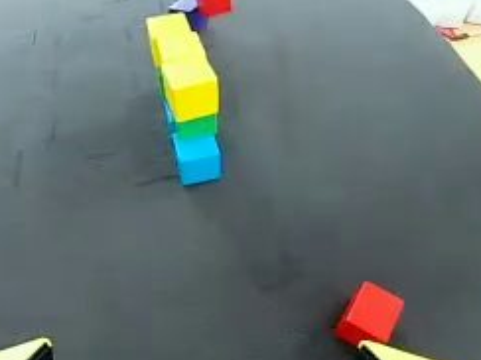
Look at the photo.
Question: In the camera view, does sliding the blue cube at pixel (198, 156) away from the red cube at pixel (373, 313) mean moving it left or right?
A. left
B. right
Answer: A. left

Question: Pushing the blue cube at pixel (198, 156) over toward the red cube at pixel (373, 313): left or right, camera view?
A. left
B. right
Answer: B. right

